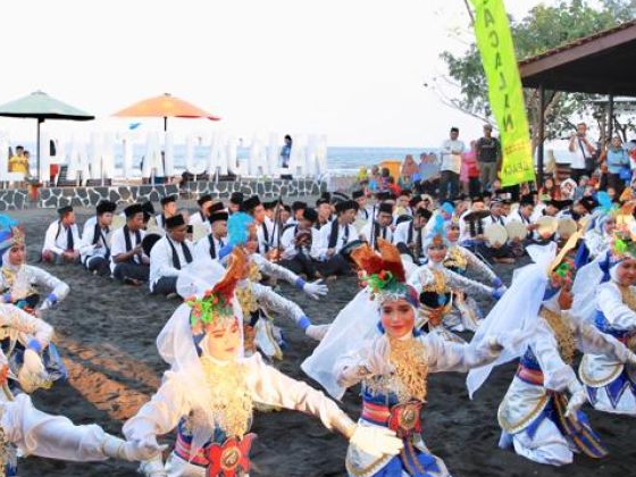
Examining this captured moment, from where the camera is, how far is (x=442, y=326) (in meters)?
10.4

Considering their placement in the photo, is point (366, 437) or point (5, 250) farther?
point (5, 250)

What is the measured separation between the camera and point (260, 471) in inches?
246

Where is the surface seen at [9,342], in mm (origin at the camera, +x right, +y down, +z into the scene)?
(-2460, 826, 7086)

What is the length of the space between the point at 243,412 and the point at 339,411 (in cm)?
51

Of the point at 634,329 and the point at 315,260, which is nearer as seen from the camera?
the point at 634,329

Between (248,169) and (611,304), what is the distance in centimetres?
2051

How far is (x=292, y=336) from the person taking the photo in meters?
10.5

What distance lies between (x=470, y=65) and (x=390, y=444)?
87.5ft

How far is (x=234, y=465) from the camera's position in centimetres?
486

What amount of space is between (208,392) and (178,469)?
45 centimetres

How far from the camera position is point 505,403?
22.1ft

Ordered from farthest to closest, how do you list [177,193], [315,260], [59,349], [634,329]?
[177,193] → [315,260] → [59,349] → [634,329]

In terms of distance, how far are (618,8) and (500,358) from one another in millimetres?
30009

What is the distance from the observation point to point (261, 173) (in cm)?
2711

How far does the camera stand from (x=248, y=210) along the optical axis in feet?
42.8

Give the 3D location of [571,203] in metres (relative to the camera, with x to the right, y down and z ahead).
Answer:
(4.65, -0.65, 16.66)

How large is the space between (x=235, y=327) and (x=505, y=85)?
5292 mm

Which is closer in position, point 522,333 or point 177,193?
point 522,333

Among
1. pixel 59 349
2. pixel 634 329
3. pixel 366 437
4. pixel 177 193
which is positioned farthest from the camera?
pixel 177 193

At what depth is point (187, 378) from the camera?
472 centimetres

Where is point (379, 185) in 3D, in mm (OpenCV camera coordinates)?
(1610, -1399, 23524)

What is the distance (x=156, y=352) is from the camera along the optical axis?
372 inches
